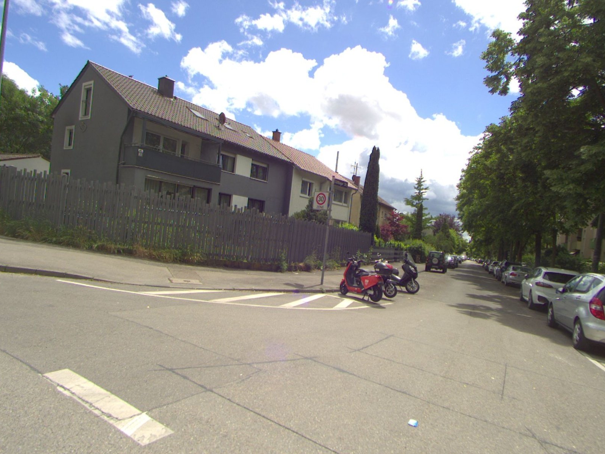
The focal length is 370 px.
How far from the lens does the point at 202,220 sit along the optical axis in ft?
39.7

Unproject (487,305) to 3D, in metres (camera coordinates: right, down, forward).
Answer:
(6.30, 2.57, 12.43)

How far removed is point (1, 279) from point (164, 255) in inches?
185

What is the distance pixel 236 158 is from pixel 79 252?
654 inches

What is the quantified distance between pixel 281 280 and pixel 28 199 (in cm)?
779

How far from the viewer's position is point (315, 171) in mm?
31490

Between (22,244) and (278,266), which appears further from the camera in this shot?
(278,266)

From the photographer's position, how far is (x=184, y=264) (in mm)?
11247

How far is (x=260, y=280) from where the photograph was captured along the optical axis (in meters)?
10.9

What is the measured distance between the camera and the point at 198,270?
10822 millimetres

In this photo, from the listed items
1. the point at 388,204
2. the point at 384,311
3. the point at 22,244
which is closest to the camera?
the point at 384,311

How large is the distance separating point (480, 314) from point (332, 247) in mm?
8823

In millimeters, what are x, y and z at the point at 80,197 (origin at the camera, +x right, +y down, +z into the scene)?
(-6452, -824, 11089)

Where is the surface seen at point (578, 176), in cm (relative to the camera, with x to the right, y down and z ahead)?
(932, -163, 1236)

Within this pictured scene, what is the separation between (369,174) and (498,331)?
1848cm

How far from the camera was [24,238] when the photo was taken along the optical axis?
10754 millimetres

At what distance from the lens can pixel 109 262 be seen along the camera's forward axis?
9.56m

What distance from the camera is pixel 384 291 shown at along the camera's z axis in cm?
1016

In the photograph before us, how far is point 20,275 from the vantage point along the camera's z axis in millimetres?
7282

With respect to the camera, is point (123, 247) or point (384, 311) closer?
point (384, 311)

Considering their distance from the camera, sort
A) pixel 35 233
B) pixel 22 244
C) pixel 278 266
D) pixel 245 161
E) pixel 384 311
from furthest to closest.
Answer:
1. pixel 245 161
2. pixel 278 266
3. pixel 35 233
4. pixel 22 244
5. pixel 384 311

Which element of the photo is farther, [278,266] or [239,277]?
[278,266]

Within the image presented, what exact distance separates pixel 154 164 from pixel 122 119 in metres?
2.84
